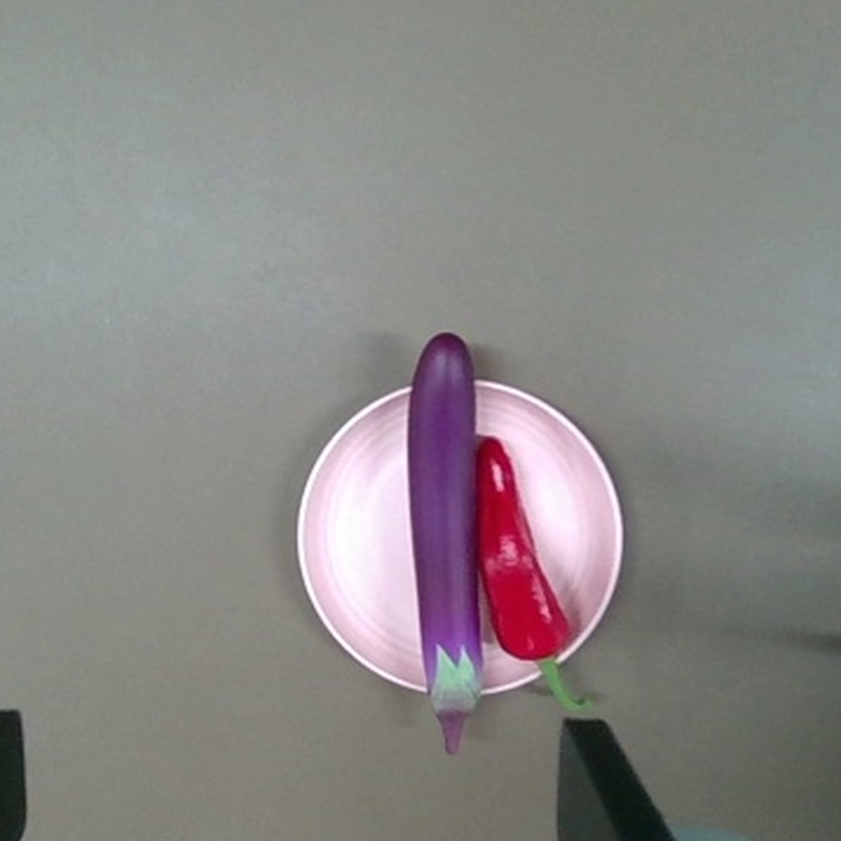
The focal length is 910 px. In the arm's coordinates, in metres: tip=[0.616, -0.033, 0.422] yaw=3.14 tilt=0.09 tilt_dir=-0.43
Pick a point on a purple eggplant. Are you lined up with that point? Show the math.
Purple eggplant: pixel (443, 394)
Going straight down, the gripper lands at: (390, 492)
Gap right in the picture ≈ 0.033 m
Gap up in the picture ≈ 0.062 m
Picture right, in the arm's axes = (cos(yaw), sin(yaw)) = (cos(3.14), sin(3.14)) = (-1.000, 0.002)
Picture up, in the arm's axes = (-sin(yaw), cos(yaw)) = (-0.002, -1.000)
Move = gap right × picture right + gap up × picture up = 0.033 × (-1.000, 0.002) + 0.062 × (-0.002, -1.000) = (-0.033, -0.062) m
Target = tip + move = (0.616, -0.033) + (-0.033, -0.062) = (0.583, -0.095) m
Length of the move = √((-0.033)² + (-0.062)²) = 0.070 m
Lined up (within 0.02 m)? 0.070 ≥ 0.02, so no
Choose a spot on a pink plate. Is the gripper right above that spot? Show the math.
Pink plate: pixel (354, 504)
Going straight down, the gripper lands at: (390, 492)
Gap right in the picture ≈ -0.023 m
Gap up in the picture ≈ -0.008 m
Picture right, in the arm's axes = (cos(yaw), sin(yaw)) = (cos(3.14), sin(3.14)) = (-1.000, 0.002)
Picture up, in the arm's axes = (-sin(yaw), cos(yaw)) = (-0.002, -1.000)
Move = gap right × picture right + gap up × picture up = -0.023 × (-1.000, 0.002) + (-0.008) × (-0.002, -1.000) = (0.023, 0.008) m
Target = tip + move = (0.616, -0.033) + (0.023, 0.008) = (0.639, -0.025) m
Length of the move = √(0.023² + 0.008²) = 0.024 m
Lined up (within 0.02 m)? 0.024 ≥ 0.02, so no
